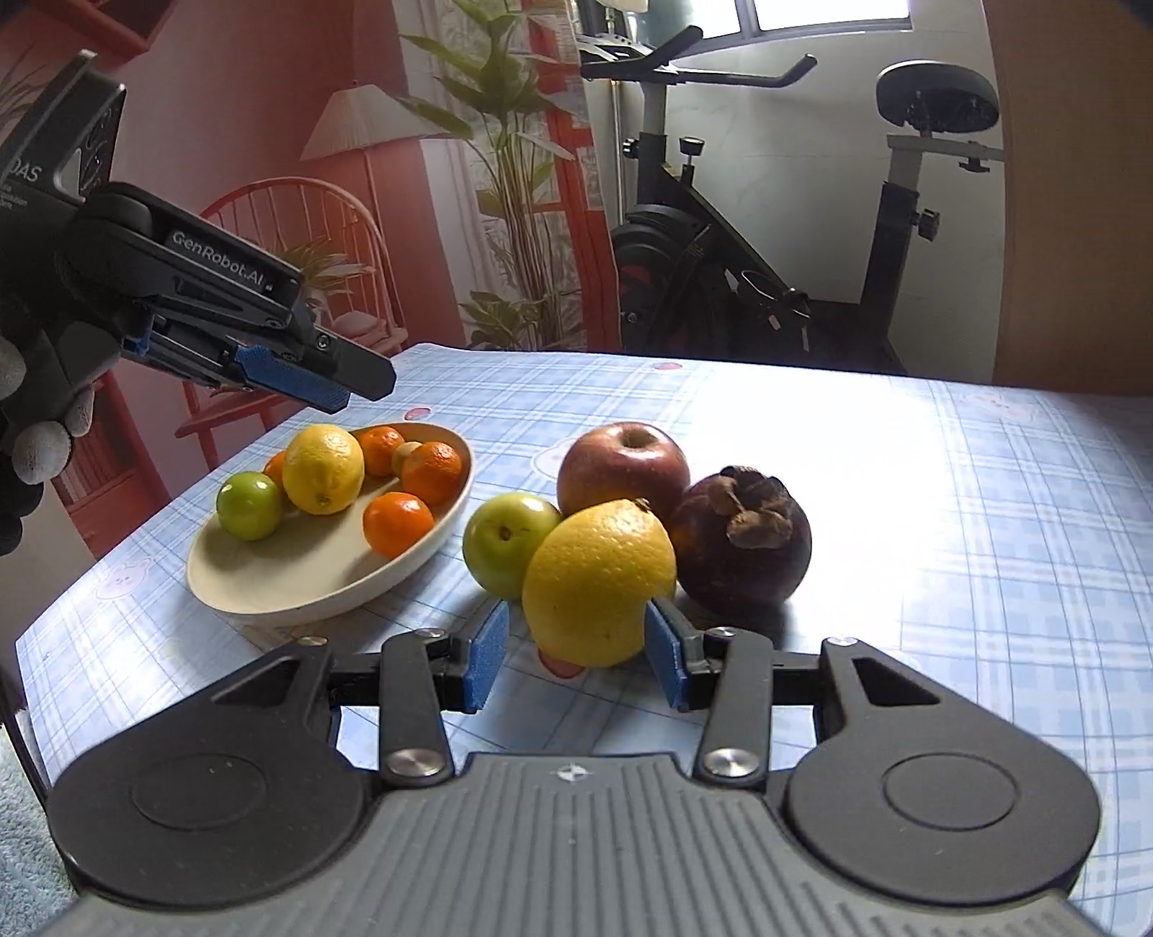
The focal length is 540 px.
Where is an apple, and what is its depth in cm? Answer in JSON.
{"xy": [510, 525], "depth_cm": 22.4}
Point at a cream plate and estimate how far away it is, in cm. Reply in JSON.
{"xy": [314, 571], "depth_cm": 28.0}
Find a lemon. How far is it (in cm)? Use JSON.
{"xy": [322, 476], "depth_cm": 29.5}
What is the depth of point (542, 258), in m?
1.044
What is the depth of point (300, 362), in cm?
17.9
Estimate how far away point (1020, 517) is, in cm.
21.5
